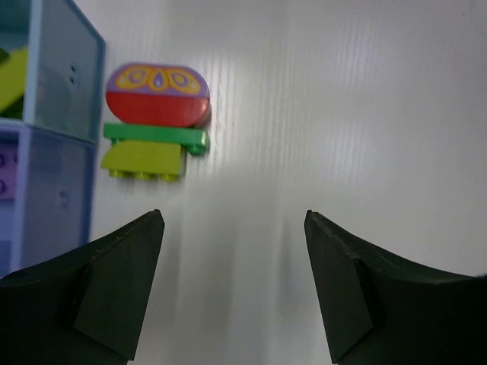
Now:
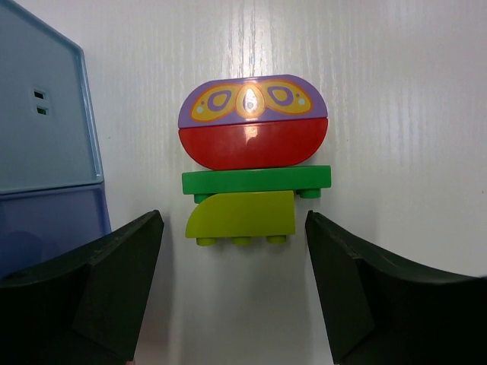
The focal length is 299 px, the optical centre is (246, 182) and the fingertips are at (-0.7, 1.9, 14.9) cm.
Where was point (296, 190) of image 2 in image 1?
[182, 144]
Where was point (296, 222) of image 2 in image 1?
[180, 167]
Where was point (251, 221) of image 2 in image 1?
[147, 160]
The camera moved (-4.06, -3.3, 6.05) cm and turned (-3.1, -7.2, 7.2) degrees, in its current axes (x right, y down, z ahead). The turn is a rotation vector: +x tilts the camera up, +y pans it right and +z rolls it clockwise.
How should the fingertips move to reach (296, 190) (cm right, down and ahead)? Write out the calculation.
Same point in image 1: (182, 144)
Lens distortion: small
Without the rotation = (182, 144) rotated by (3.1, 7.2, -7.2) degrees = (215, 134)
Shift in x = 215 - 296 = -81 px
Pixels from centre = 215 - 246 = -31 px
Depth = (focal length * move right - pixels from centre * move ahead) / shift = (299 * (-4.06) - (-31) * 6.05) / (-81) = (-1213.94 - (-187.55)) / (-81) = -1026.39 / (-81) = 12.7 cm
Right of the camera = (x - centre x) * depth / focal length = (296 - 246) * 12.7 / 299 = 2.1 cm
Down from the camera = (y - centre y) * depth / focal length = (190 - 182) * 12.7 / 299 = 0.3 cm
Offset = (right, down, depth) - fingertips = (2.1, 0.3, 12.7) - (-0.7, 1.9, 14.9) = (2.8, -1.6, -2.2) cm
If I closed now, would that point be between the fingertips? no
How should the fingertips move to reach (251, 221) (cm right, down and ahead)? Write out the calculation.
Same point in image 1: (147, 160)
Lens distortion: small
Without the rotation = (147, 160) rotated by (3.1, 7.2, -7.2) degrees = (184, 155)
Shift in x = 184 - 251 = -67 px
Pixels from centre = 184 - 246 = -62 px
Depth = (focal length * move right - pixels from centre * move ahead) / shift = (299 * (-4.06) - (-62) * 6.05) / (-67) = (-1213.94 - (-375.1)) / (-67) = -838.84 / (-67) = 12.5 cm
Right of the camera = (x - centre x) * depth / focal length = (251 - 246) * 12.5 / 299 = 0.2 cm
Down from the camera = (y - centre y) * depth / focal length = (221 - 182) * 12.5 / 299 = 1.6 cm
Offset = (right, down, depth) - fingertips = (0.2, 1.6, 12.5) - (-0.7, 1.9, 14.9) = (0.9, -0.3, -2.4) cm
If I closed now, would that point be between the fingertips? no
